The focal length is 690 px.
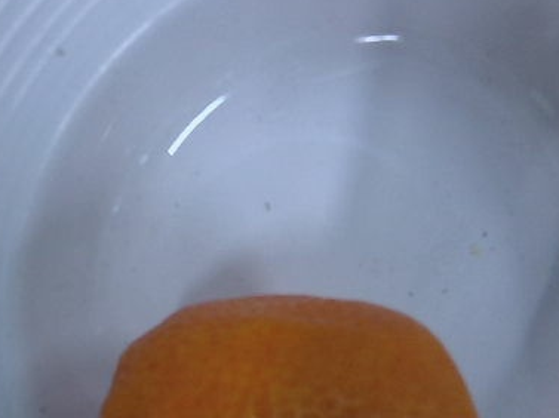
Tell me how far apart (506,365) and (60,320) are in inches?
4.50

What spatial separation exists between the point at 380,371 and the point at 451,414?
15 mm

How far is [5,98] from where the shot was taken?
128mm

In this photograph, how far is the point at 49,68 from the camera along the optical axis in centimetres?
13.1

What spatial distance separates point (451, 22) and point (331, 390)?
88 mm

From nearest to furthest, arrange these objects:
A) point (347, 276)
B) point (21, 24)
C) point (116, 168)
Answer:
point (21, 24) → point (116, 168) → point (347, 276)

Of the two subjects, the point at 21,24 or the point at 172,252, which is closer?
the point at 21,24

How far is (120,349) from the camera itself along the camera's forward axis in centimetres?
15.5

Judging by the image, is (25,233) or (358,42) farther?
(358,42)

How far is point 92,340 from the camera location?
150 mm

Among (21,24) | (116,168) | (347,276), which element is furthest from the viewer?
(347,276)

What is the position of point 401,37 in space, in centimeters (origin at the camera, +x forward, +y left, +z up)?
(16.0, -2.7, 3.8)

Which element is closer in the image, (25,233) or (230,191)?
(25,233)

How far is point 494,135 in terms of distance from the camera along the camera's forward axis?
6.70 inches

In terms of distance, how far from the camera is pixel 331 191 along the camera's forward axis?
16.5cm

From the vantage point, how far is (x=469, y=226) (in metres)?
0.17

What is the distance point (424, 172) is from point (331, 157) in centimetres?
2.4

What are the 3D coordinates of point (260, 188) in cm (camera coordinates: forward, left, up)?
(16.1, 0.5, 0.5)

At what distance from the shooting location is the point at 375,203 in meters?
0.17

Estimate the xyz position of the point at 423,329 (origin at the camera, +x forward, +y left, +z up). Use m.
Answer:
(0.143, -0.029, -0.025)

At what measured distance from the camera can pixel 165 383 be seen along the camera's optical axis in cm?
12.2

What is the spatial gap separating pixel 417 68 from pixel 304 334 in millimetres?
73

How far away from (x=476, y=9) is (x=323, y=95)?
3.7 cm
